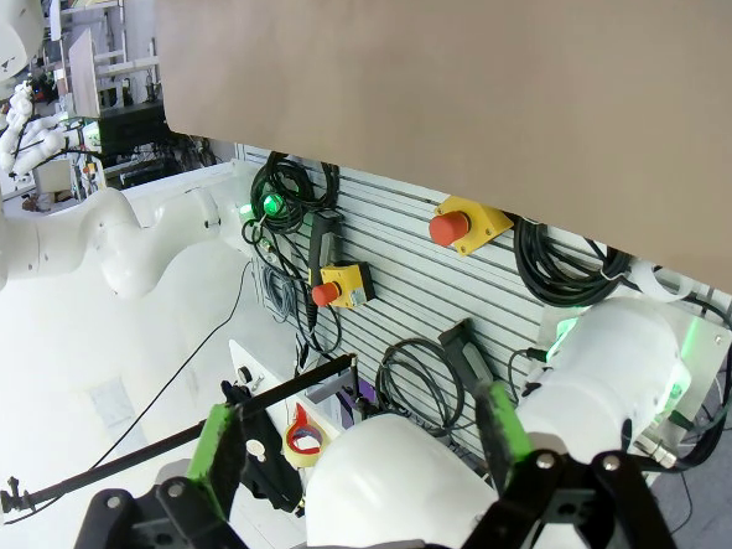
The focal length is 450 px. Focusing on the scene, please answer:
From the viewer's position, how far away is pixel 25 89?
2.29 meters

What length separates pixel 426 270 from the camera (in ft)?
2.33

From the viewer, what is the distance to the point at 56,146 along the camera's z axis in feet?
8.01

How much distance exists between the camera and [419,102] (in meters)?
0.43

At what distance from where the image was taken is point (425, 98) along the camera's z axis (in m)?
0.42

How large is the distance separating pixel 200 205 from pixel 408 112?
0.58 m

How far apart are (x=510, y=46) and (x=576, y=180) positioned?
0.13 metres

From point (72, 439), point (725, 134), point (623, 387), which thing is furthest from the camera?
point (72, 439)

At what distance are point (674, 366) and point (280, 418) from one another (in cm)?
95.5

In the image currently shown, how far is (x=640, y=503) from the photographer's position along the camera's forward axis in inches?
3.17

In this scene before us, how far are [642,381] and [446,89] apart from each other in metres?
0.34

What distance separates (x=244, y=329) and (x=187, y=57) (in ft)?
5.53

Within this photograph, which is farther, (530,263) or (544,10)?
(530,263)

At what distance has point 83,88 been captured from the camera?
2.61 m

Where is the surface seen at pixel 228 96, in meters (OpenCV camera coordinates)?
(-0.235, -0.307, 0.704)

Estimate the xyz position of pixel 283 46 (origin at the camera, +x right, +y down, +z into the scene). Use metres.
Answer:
(-0.113, -0.313, 0.554)

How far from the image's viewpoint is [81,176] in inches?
118.91

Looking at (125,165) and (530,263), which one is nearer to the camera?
(530,263)

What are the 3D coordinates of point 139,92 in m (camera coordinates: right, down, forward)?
(-2.170, -1.758, 3.680)

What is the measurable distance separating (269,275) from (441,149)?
2.502ft

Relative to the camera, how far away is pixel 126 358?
6.185 feet

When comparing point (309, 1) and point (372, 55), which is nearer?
point (372, 55)

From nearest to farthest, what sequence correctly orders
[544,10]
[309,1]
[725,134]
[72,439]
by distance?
[725,134] < [544,10] < [309,1] < [72,439]
